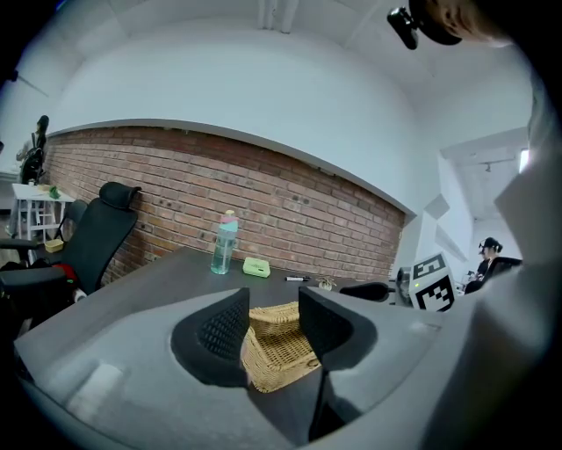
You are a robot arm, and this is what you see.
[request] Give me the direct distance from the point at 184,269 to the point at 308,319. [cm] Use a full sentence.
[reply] The vector from the point at 184,269 to the point at 308,319 has a length of 55.8 cm.
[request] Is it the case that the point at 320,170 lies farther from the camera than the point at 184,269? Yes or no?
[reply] Yes.
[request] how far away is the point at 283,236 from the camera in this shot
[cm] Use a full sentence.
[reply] In camera coordinates, the point at 283,236 has a depth of 80.3 cm.
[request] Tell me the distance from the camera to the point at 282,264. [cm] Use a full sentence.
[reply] The camera sees the point at 282,264 at a depth of 81.1 cm.
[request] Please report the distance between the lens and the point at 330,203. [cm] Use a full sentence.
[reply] The range from the camera to the point at 330,203 is 85.4 cm.
